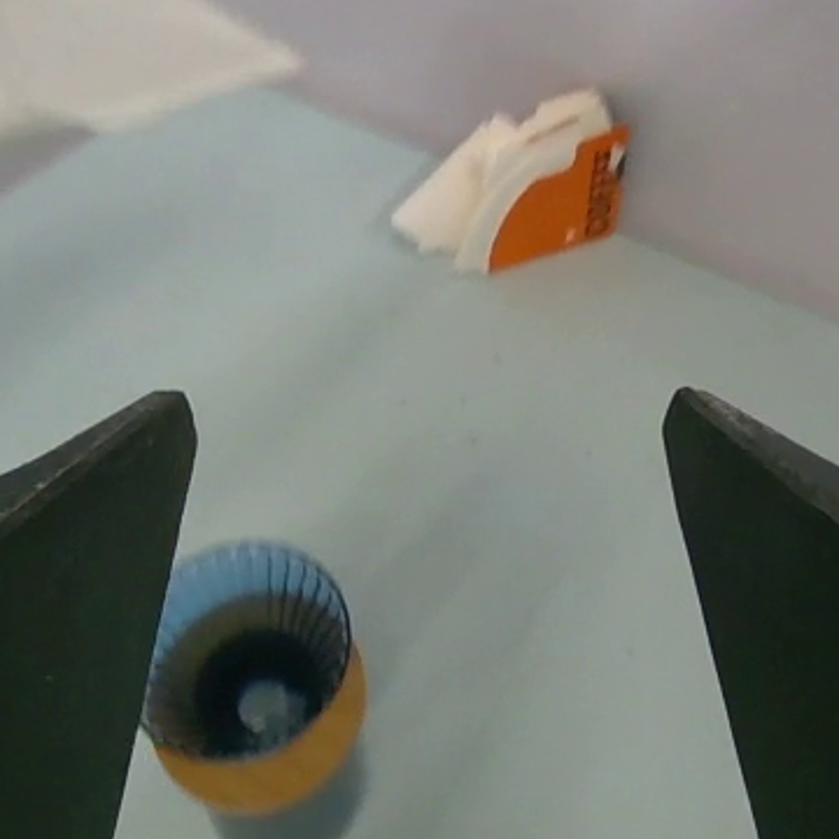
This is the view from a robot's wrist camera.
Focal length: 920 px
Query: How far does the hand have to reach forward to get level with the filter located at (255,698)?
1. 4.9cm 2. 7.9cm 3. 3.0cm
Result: 1.
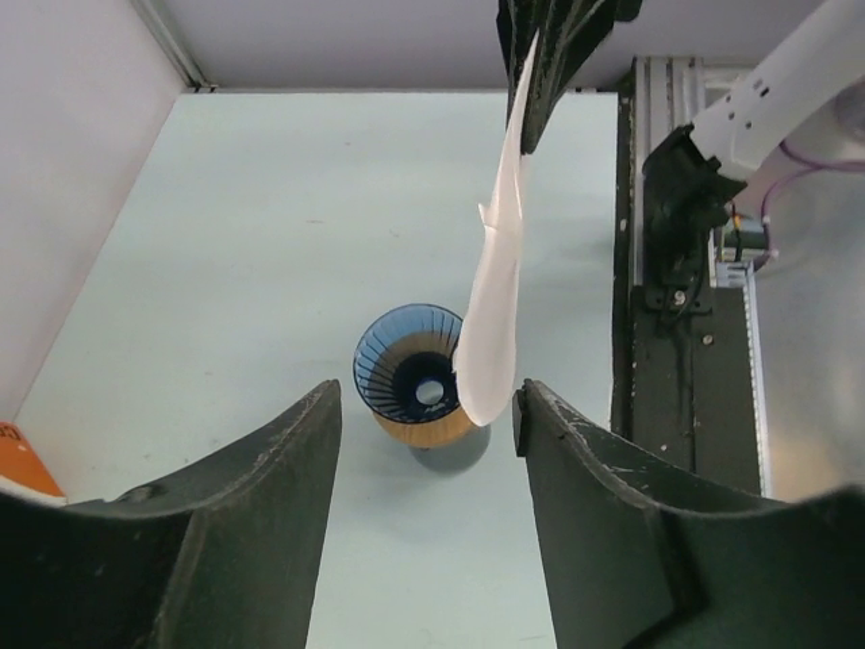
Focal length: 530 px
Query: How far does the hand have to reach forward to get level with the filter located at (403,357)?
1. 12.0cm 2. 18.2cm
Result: 2.
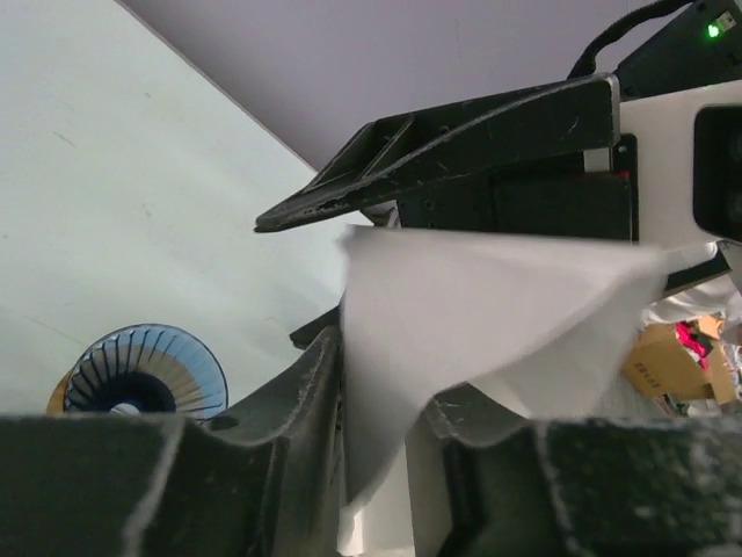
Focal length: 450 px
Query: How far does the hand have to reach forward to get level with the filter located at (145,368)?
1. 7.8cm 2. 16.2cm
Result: 1.
